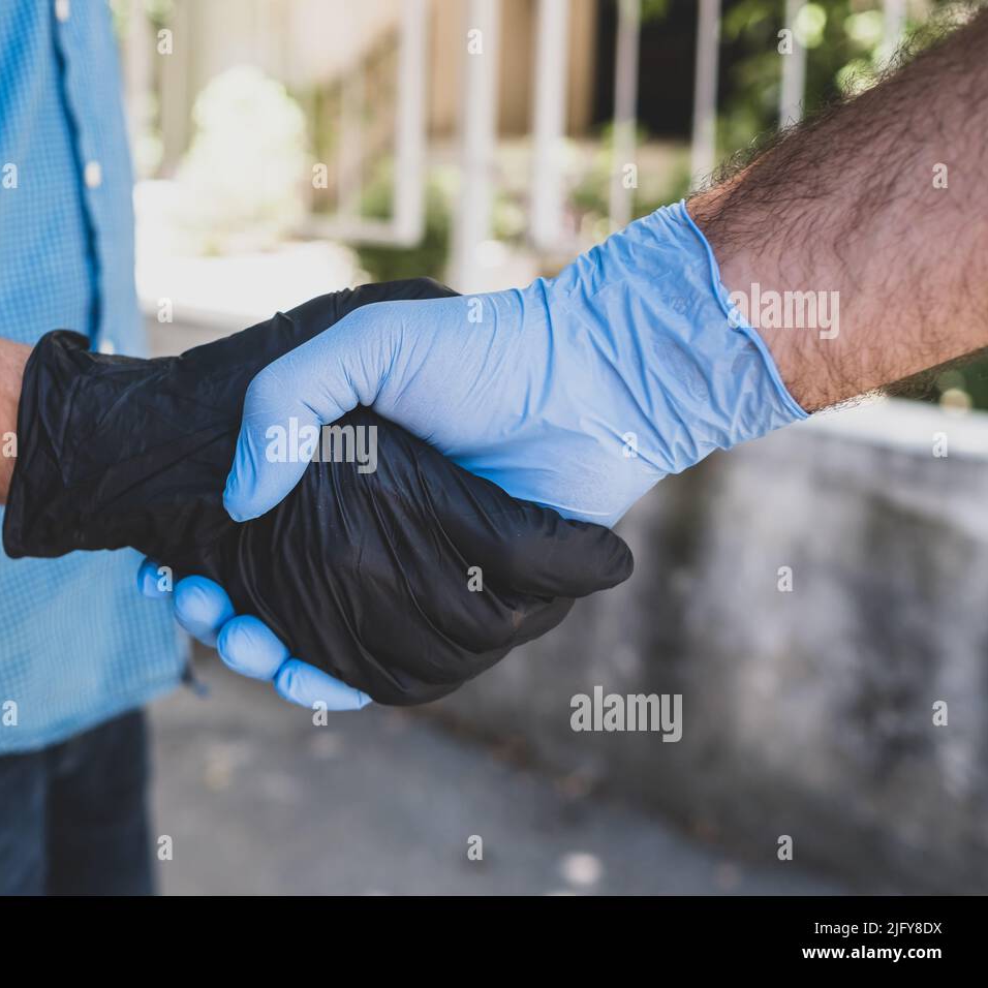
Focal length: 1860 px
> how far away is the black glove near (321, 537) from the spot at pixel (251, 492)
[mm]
30 mm.
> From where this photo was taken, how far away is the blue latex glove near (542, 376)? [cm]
65.9 cm.
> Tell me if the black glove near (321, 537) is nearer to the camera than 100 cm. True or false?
True.
